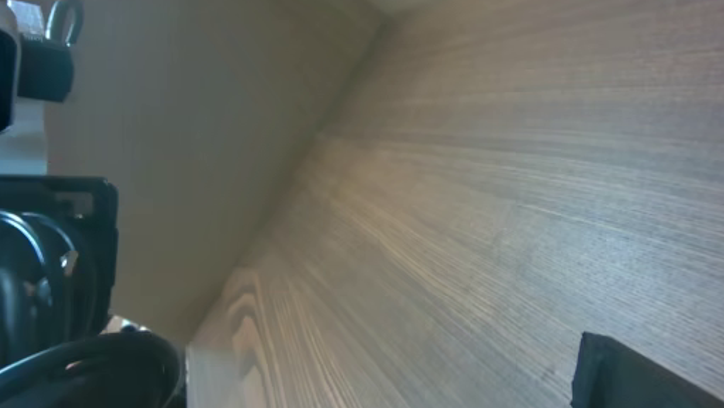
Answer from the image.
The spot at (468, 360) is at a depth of 33.9 centimetres.
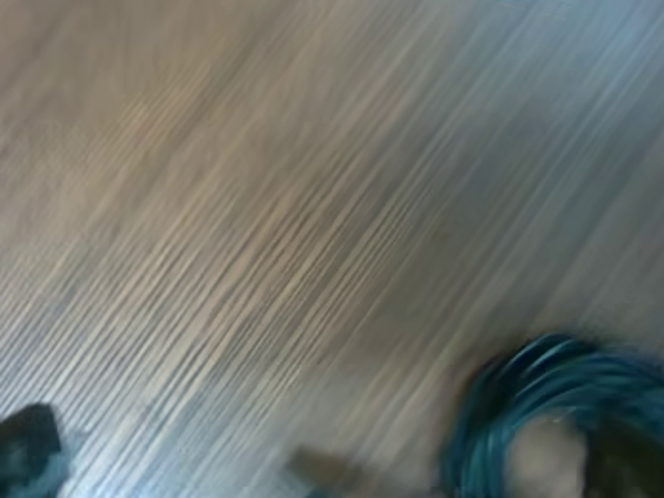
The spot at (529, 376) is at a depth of 21.0 centimetres.
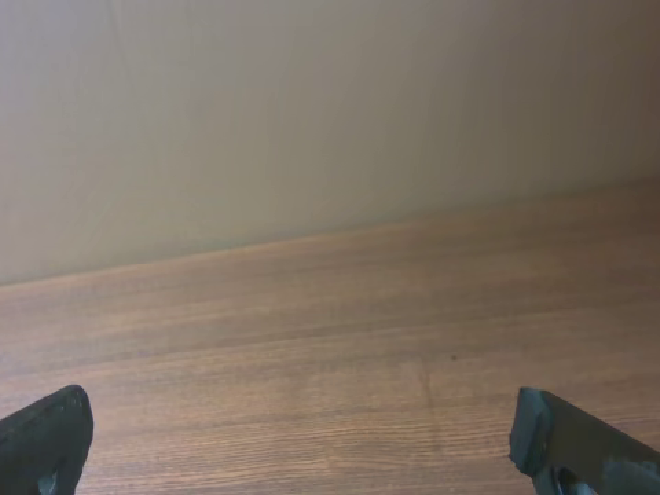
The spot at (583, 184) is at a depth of 61.7 centimetres.
